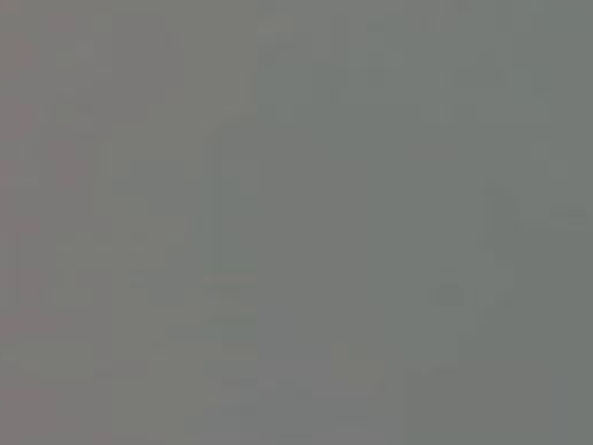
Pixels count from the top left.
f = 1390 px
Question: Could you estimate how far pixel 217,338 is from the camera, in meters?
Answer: 0.372 metres.

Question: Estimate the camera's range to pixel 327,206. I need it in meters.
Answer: 0.380 metres.

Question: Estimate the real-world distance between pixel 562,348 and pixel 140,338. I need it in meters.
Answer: 0.114 metres.

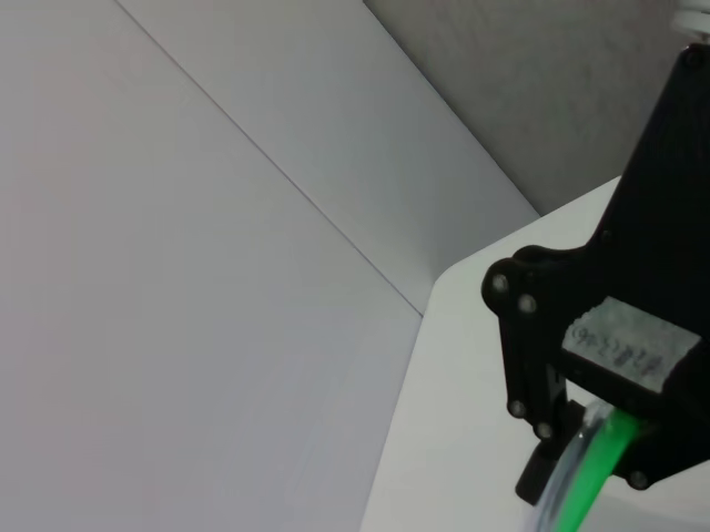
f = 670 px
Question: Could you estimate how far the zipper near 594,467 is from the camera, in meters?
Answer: 0.125 metres.

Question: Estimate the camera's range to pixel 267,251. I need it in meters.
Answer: 0.532 metres.

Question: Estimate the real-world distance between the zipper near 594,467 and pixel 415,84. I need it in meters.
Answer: 0.639 metres.

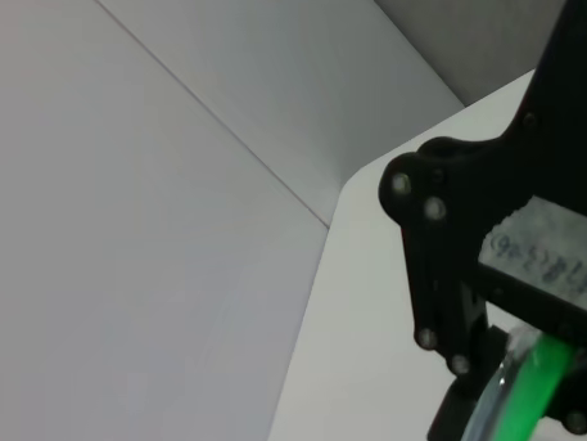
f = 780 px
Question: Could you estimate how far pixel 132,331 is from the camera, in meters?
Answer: 0.474 metres.

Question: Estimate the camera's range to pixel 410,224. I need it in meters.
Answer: 0.123 metres.

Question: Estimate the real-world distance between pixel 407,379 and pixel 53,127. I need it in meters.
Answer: 0.256 metres.

